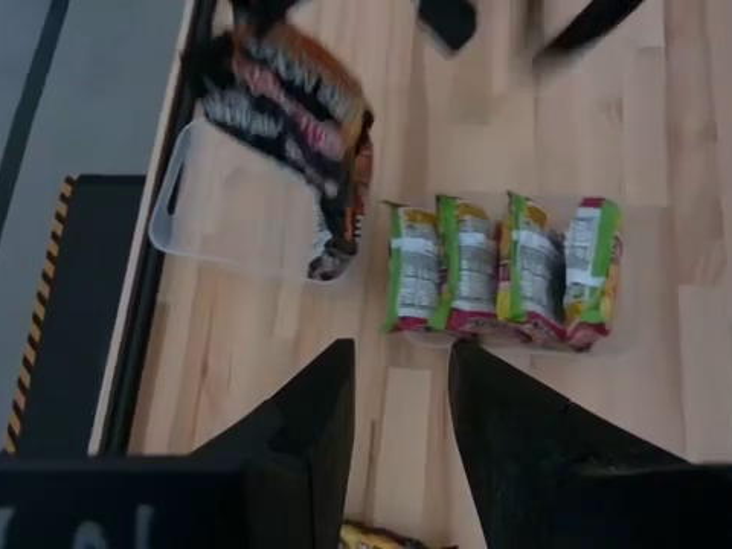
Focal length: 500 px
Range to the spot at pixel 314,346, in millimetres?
498 millimetres.
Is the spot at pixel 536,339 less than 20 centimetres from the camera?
No.
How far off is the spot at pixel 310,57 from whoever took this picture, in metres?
0.326 metres.
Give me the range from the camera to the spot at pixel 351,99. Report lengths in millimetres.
343 millimetres.
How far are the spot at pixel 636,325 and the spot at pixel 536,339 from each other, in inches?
4.5 inches.
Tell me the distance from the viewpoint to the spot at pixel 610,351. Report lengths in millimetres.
476 millimetres.
